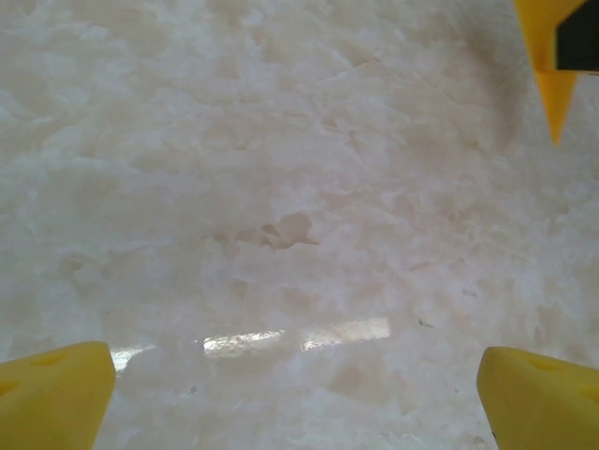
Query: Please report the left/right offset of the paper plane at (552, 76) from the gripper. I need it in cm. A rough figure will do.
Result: About 22cm right.
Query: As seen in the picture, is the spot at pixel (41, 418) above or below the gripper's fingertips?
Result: In the picture, the spot at pixel (41, 418) is below the gripper's fingertips.
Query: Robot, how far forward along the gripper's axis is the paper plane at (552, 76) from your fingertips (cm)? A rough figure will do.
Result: 27cm more.
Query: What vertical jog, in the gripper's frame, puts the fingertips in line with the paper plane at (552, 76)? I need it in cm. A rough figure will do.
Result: Go 5cm up.
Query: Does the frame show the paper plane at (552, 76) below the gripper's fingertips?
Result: No.
